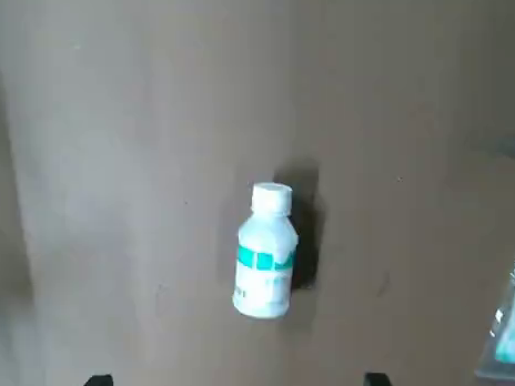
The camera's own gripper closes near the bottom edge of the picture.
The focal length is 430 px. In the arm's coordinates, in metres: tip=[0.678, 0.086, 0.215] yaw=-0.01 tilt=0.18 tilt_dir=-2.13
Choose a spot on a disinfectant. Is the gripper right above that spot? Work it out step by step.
Disinfectant: pixel (263, 265)
Spot straight below the gripper: (277, 240)
Gap right in the image ≈ -0.010 m
Gap up in the image ≈ -0.019 m
Image right, in the arm's axes = (cos(yaw), sin(yaw)) = (cos(-0.01), sin(-0.01)) = (1.000, -0.010)
Image up, in the arm's axes = (-sin(yaw), cos(yaw)) = (0.010, 1.000)
Move = gap right · image right + gap up · image up = -0.010 · (1.000, -0.010) + (-0.019) · (0.010, 1.000) = (-0.010, -0.019) m
Target = tip + move = (0.678, 0.086) + (-0.010, -0.019) = (0.668, 0.067) m
Distance to move = √((-0.010)² + (-0.019)²) = 0.021 m
Lined up (within 0.02 m)? 0.021 ≥ 0.02, so no
